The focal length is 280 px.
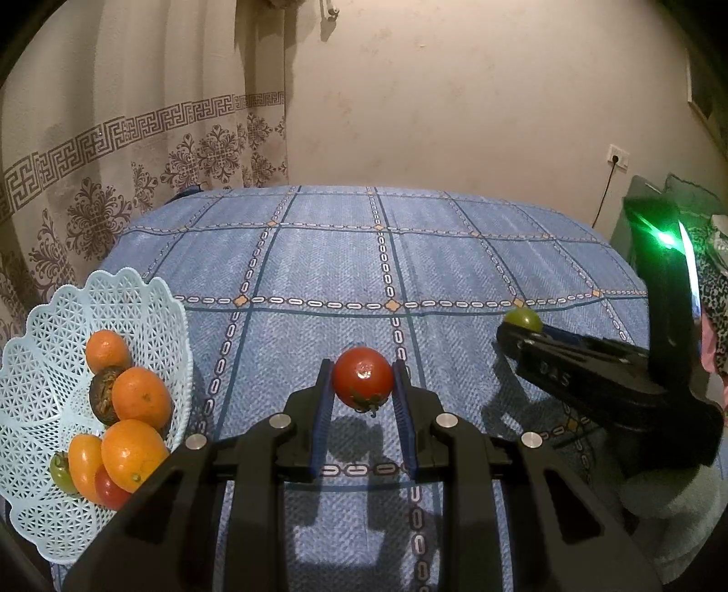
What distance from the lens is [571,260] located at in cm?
29.4

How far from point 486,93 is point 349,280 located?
1021 millimetres

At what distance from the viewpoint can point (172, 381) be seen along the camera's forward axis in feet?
0.457

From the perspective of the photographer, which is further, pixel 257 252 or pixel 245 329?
pixel 257 252

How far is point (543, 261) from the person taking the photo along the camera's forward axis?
291 mm

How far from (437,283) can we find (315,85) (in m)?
0.942

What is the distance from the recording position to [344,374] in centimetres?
10.8

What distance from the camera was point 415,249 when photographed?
291 millimetres

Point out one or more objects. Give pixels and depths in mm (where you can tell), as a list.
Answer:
- pale lattice basket [150,310]: 158 mm
- blue checked bedspread [319,255]: 270 mm
- wall [455,91]: 768 mm
- curtain [114,150]
- red tomato [363,377]: 106 mm

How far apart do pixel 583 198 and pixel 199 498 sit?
153.2 centimetres

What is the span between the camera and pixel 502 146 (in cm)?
88.5

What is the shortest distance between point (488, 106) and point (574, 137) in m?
0.447

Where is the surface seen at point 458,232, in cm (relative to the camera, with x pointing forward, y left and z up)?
(33.4, -12.4, 8.5)

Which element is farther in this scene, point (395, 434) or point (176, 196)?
point (176, 196)

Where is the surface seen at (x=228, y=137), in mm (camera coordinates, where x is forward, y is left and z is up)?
(518, 309, 374)

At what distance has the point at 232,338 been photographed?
189mm

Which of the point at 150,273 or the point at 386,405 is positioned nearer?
the point at 386,405

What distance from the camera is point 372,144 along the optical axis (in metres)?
0.923
